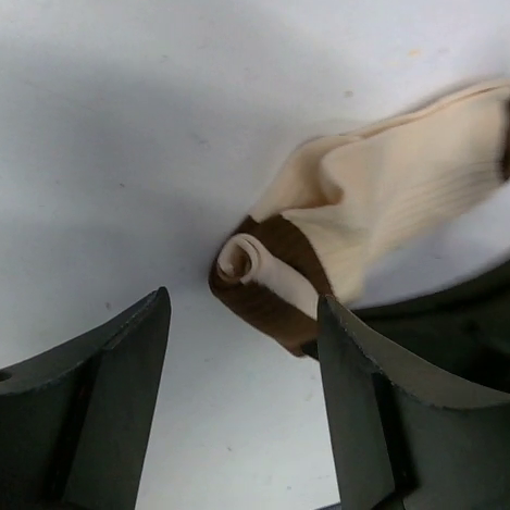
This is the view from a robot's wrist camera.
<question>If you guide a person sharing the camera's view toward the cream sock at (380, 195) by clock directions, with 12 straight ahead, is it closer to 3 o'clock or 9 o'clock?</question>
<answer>3 o'clock</answer>
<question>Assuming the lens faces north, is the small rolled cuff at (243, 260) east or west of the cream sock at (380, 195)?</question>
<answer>west</answer>
